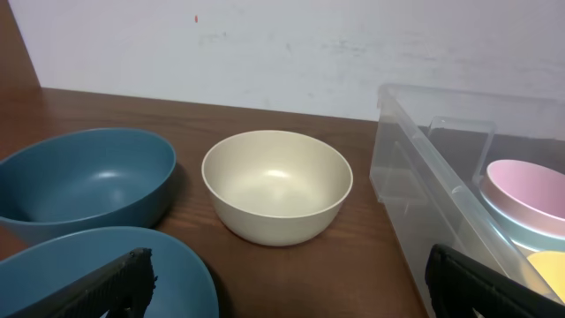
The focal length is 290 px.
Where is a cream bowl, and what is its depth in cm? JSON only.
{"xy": [277, 176], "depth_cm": 39.9}
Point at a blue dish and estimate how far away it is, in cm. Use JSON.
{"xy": [85, 181], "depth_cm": 35.7}
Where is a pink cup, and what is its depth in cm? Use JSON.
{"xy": [523, 186], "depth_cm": 24.5}
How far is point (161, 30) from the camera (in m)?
0.55
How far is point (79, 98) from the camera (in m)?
0.59
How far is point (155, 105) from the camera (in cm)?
59.1
